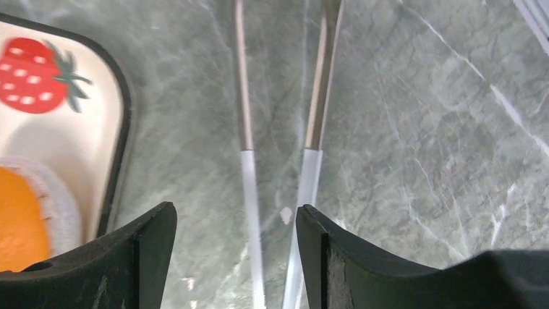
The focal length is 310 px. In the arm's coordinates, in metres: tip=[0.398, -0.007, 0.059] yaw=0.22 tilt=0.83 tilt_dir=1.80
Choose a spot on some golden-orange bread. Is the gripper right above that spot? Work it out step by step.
Golden-orange bread: at (2, 231)
Going straight down, the gripper lands at: (240, 197)
Offset right in the picture: about -0.121 m
Offset up in the picture: about -0.013 m
Picture right, in the arm's axes = (cos(yaw), sin(yaw)) = (cos(0.22), sin(0.22)) = (0.976, 0.218)
Picture up, in the arm's axes = (-sin(yaw), cos(yaw)) = (-0.218, 0.976)
Move = offset right * picture right + offset up * picture up = -0.121 * (0.976, 0.218) + (-0.013) * (-0.218, 0.976) = (-0.115, -0.039) m
New position = tip + move = (0.398, -0.007) + (-0.115, -0.039) = (0.283, -0.046) m
Length of the move = sqrt((-0.115)^2 + (-0.039)^2) = 0.121 m
Lined up (within 0.02 m)? 0.121 >= 0.02, so no
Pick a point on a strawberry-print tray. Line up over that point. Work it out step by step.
Strawberry-print tray: at (34, 95)
Going straight down, the gripper lands at: (240, 197)
Offset right in the picture: about -0.130 m
Offset up in the picture: about 0.064 m
Picture right, in the arm's axes = (cos(yaw), sin(yaw)) = (cos(0.22), sin(0.22)) = (0.976, 0.218)
Picture up, in the arm's axes = (-sin(yaw), cos(yaw)) = (-0.218, 0.976)
Move = offset right * picture right + offset up * picture up = -0.130 * (0.976, 0.218) + 0.064 * (-0.218, 0.976) = (-0.141, 0.034) m
New position = tip + move = (0.398, -0.007) + (-0.141, 0.034) = (0.257, 0.027) m
Length of the move = sqrt((-0.141)^2 + 0.034^2) = 0.145 m
Already lined up (within 0.02 m)? 0.145 >= 0.02, so no
